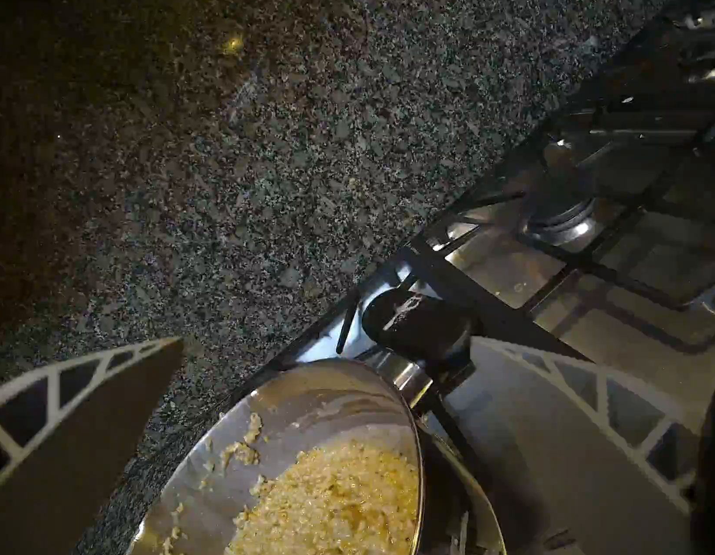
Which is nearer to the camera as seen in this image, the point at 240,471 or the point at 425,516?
the point at 425,516

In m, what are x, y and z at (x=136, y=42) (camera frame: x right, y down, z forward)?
(-0.266, -0.281, 0.450)

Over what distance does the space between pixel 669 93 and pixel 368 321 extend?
0.420 metres

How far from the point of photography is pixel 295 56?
19.78 inches

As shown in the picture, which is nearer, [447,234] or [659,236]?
[659,236]

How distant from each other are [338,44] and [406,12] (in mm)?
103

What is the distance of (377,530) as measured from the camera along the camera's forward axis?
8.84 inches

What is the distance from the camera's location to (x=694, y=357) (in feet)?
0.853

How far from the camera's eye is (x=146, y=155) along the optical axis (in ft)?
1.633

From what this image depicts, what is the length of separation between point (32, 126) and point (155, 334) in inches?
12.43

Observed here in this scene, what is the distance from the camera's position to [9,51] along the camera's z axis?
0.413 m

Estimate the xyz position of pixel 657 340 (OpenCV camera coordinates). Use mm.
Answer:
(210, 47, 287)

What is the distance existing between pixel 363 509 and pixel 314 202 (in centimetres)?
40.8

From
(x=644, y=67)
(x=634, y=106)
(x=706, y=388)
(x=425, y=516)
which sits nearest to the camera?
(x=425, y=516)

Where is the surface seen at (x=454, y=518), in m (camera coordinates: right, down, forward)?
(0.037, 0.092, 0.163)

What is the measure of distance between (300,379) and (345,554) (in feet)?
0.333

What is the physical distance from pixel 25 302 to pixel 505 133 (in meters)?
0.717

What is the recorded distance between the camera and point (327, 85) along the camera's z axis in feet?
1.720

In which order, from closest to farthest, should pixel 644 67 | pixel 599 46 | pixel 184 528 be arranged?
pixel 184 528
pixel 644 67
pixel 599 46

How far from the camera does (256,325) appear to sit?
60.7cm

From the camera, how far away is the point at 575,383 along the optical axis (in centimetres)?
7.5

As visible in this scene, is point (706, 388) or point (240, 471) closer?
point (706, 388)

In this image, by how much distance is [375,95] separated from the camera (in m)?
0.544
